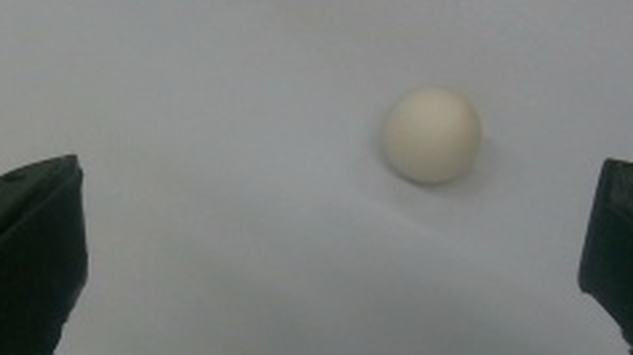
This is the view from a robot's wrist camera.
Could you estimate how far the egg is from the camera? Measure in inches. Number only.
9.0
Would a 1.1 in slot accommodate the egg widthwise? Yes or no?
No.
